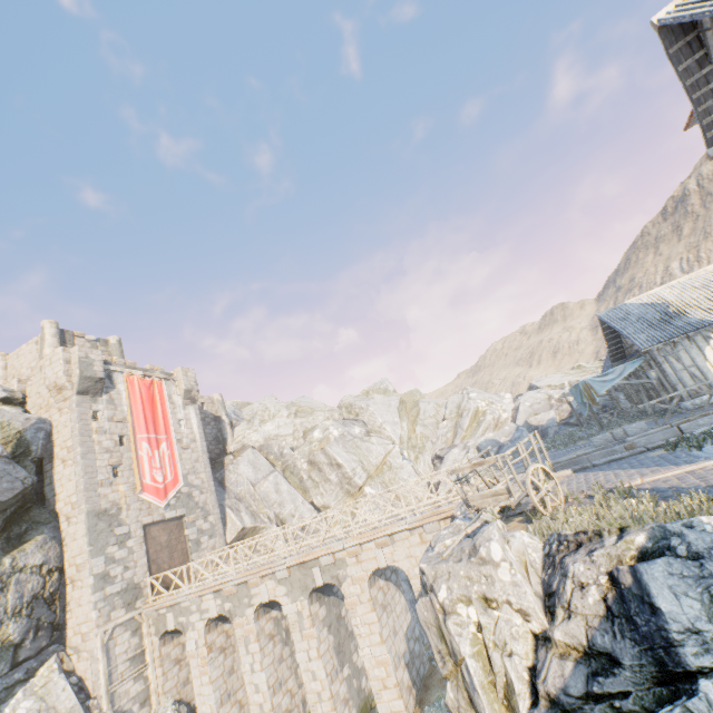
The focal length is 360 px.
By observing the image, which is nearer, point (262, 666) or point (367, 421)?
point (262, 666)

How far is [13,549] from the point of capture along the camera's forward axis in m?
16.3

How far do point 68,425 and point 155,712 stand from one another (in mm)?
14708

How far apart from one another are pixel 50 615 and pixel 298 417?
24.3 meters

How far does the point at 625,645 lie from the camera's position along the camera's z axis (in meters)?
4.00

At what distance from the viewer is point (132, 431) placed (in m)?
22.0

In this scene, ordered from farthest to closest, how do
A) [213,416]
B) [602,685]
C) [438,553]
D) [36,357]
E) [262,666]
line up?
[213,416]
[36,357]
[262,666]
[438,553]
[602,685]

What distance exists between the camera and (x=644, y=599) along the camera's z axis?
13.0 ft

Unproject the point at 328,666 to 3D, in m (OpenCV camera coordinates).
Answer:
(-1.21, 13.22, 15.20)

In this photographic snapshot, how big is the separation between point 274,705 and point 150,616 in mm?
7791

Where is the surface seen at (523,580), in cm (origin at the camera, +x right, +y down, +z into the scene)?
(245, 330, 524)

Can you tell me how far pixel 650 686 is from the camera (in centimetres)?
370

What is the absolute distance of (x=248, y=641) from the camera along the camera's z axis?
1633cm

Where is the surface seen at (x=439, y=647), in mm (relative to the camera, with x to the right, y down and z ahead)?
(1489, 5226, 6395)

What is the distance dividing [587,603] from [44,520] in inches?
939

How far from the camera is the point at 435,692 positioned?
1414cm

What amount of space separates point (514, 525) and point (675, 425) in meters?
10.5

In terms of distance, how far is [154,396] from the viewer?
25.0 m

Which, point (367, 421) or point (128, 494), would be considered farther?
point (367, 421)

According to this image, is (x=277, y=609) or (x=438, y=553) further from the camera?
(x=277, y=609)

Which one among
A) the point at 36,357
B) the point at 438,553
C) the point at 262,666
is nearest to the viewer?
the point at 438,553

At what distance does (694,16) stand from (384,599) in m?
20.8

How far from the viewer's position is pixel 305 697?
56.7 ft
